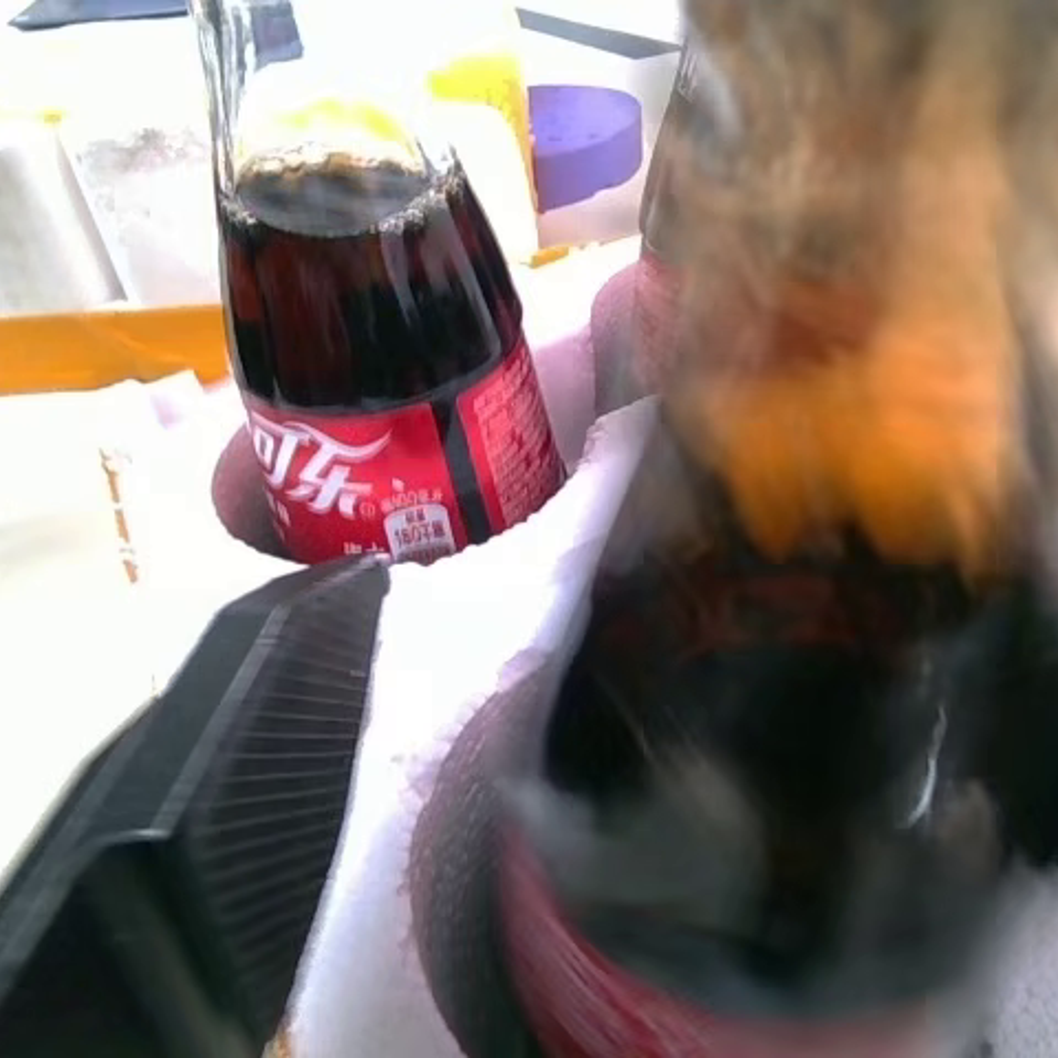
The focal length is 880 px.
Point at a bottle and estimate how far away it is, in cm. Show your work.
Location: (375, 314)
Edges: (224, 304), (493, 232)
Span in the image = √((493 - 224)² + (304 - 232)²) = 278 px
Real span ≈ 4.4 cm
Distance = focal length · real span / span in the image = 880 · 4.4 / 278 = 13.9 cm
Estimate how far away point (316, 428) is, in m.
0.134
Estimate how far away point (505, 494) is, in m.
0.147
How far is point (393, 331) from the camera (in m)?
0.130
